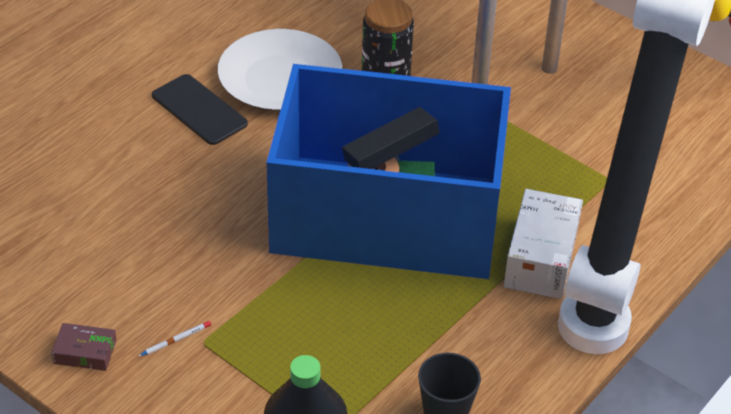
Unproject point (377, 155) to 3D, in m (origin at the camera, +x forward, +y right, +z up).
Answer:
(2.032, 0.015, 0.068)

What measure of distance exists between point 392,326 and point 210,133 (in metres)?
0.45

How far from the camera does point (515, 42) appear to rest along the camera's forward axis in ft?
7.95

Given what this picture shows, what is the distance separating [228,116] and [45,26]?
370 millimetres

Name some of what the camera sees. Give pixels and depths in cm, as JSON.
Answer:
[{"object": "box", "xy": [84, 347], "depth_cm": 193.6}, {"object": "pen", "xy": [176, 338], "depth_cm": 197.1}]

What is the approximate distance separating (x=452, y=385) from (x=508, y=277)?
0.20 m

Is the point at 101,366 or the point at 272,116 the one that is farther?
the point at 272,116

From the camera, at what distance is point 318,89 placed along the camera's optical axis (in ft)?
6.95

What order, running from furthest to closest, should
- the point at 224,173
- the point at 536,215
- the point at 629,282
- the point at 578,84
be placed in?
the point at 578,84 > the point at 224,173 > the point at 536,215 > the point at 629,282

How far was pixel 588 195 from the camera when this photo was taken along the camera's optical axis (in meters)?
2.18

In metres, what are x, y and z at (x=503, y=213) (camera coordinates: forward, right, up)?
(2.151, 0.194, -0.009)

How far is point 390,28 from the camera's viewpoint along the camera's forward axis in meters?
2.24

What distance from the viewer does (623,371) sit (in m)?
2.92

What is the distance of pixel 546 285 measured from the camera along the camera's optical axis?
2028 millimetres

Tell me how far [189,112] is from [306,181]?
0.36 meters

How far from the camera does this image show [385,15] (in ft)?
7.39

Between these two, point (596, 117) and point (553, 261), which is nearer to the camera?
point (553, 261)

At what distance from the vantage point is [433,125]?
6.757 feet
